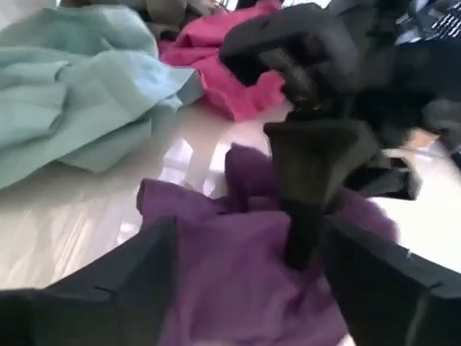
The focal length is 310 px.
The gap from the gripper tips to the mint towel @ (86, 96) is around 0.17 metres.
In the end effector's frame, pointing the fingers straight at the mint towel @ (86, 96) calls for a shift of 0.11 metres to the left and 0.03 metres up.
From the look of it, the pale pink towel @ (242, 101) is 0.35 metres from the camera.
